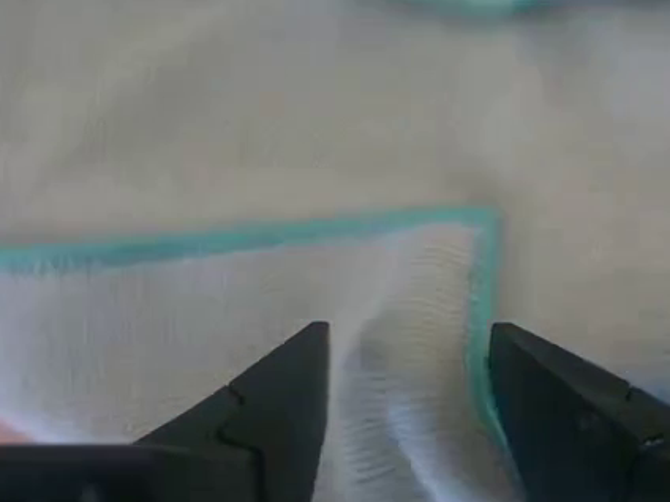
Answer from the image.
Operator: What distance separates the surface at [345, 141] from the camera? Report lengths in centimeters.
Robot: It's 13.3 centimetres away.
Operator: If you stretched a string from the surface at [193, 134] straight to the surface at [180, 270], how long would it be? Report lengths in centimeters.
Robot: 3.6 centimetres
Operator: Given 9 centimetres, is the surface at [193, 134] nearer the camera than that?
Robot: No
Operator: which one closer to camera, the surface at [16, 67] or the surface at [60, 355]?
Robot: The surface at [60, 355] is closest.
